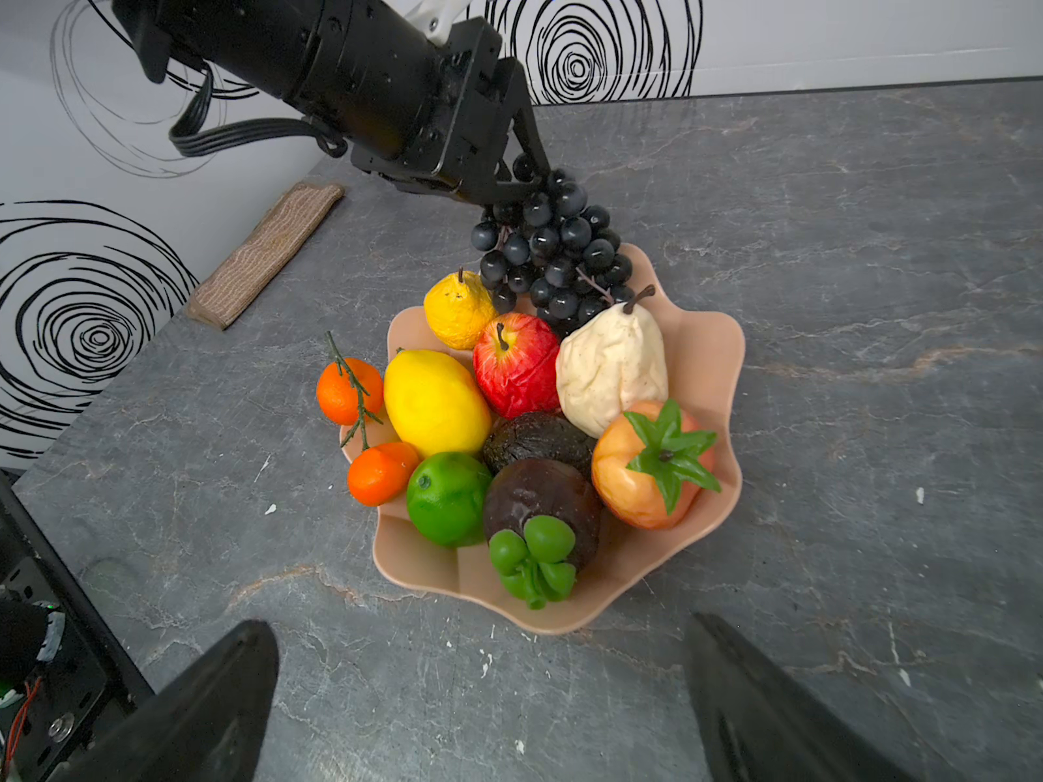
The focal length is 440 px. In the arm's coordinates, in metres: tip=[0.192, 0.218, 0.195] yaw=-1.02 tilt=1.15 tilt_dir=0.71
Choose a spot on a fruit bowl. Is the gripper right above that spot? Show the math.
Fruit bowl: pixel (706, 352)
Where the gripper would land: (589, 701)
Gap right in the image ≈ 0.102 m
Gap up in the image ≈ 0.154 m
Image right, in the arm's axes = (cos(yaw), sin(yaw)) = (cos(-1.02), sin(-1.02)) = (0.523, -0.852)
Image up, in the arm's axes = (-sin(yaw), cos(yaw)) = (0.852, 0.523)
Move = gap right * image right + gap up * image up = 0.102 * (0.523, -0.852) + 0.154 * (0.852, 0.523) = (0.185, -0.006) m
New position = tip + move = (0.192, 0.218) + (0.185, -0.006) = (0.377, 0.212) m
Length of the move = sqrt(0.185^2 + (-0.006)^2) = 0.185 m
Lined up (within 0.02 m)? 0.185 >= 0.02, so no
